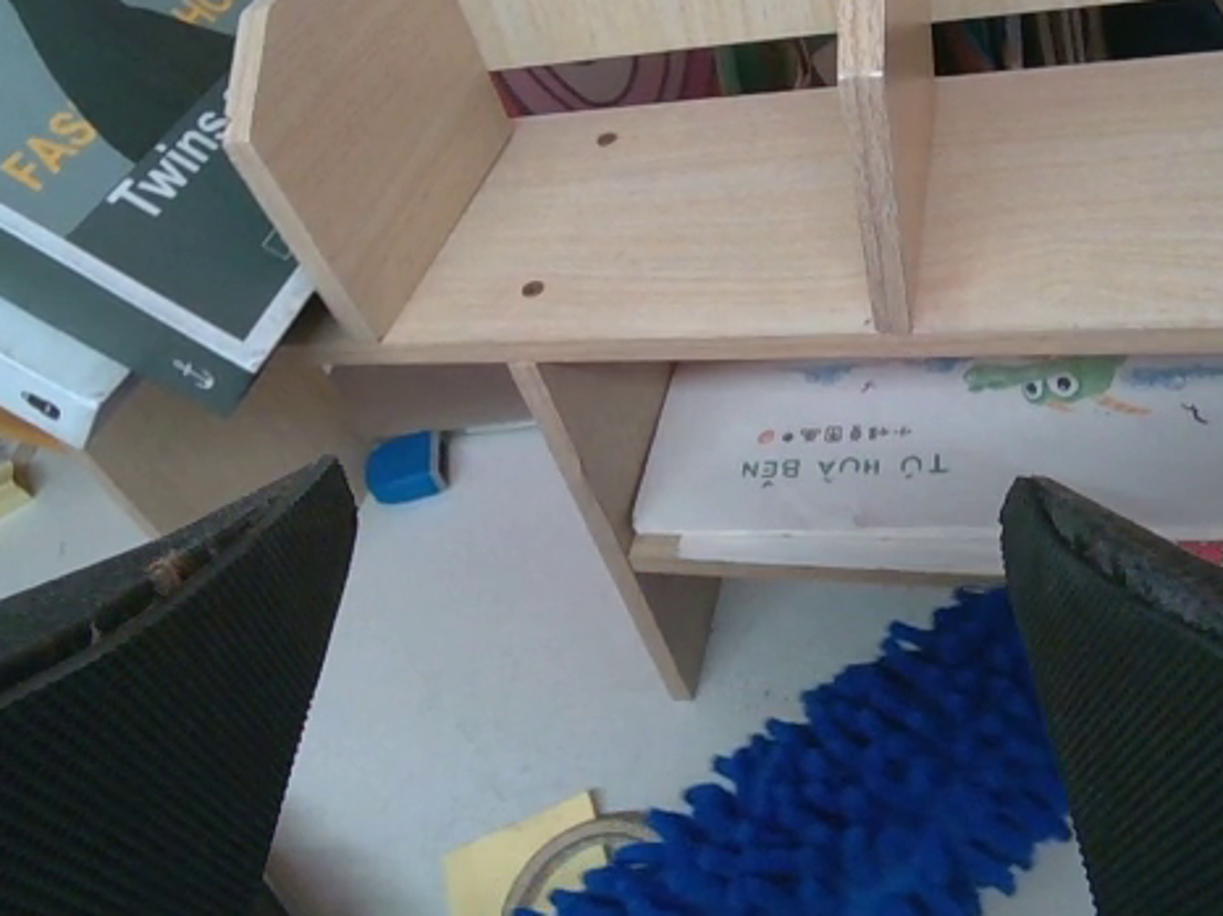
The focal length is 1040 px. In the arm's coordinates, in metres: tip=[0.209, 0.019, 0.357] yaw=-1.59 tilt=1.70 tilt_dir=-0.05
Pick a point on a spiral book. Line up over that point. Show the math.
Spiral book: pixel (885, 463)
Spot straight below the gripper: (797, 820)
Error right in the picture ≈ 0.031 m
Error up in the picture ≈ 0.189 m
Picture right, in the arm's axes = (cos(yaw), sin(yaw)) = (cos(-1.59), sin(-1.59)) = (-0.019, -1.000)
Picture up, in the arm's axes = (-sin(yaw), cos(yaw)) = (1.000, -0.019)
Move = error right × picture right + error up × picture up = 0.031 × (-0.019, -1.000) + 0.189 × (1.000, -0.019) = (0.188, -0.035) m
Target = tip + move = (0.209, 0.019) + (0.188, -0.035) = (0.397, -0.016) m
Length of the move = √(0.188² + (-0.035)²) = 0.191 m
Lined up before moving (within 0.02 m)? 0.191 ≥ 0.02, so no
